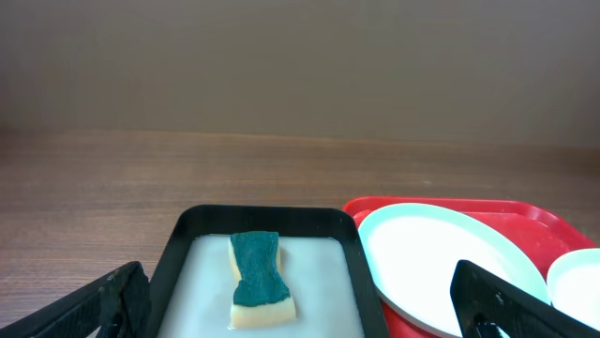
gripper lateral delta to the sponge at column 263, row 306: 0.029 meters to the left
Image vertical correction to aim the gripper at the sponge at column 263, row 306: down
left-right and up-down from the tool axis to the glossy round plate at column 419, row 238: 0.146 meters to the right, 0.166 meters down
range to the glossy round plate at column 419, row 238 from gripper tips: 0.316 meters
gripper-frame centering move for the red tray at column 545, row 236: 0.319 meters to the right, 0.179 meters down
